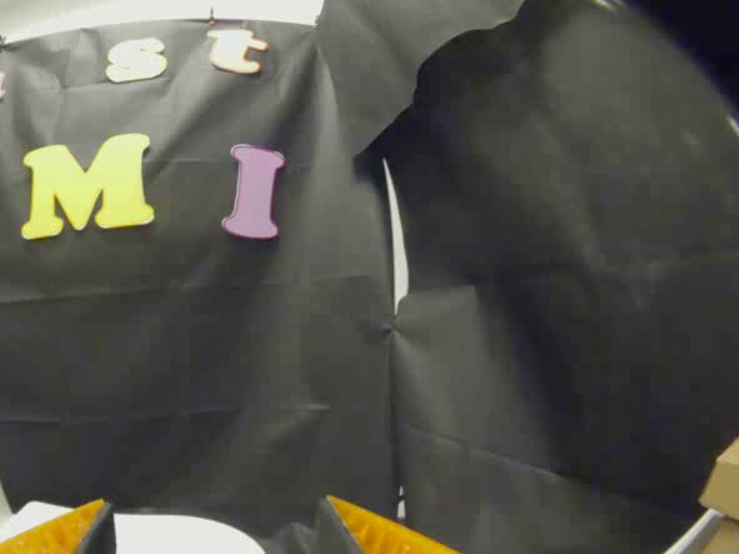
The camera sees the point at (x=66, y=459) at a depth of 782 mm.
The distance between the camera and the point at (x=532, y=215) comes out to 717 mm.
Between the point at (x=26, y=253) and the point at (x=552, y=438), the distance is 1351 mm.
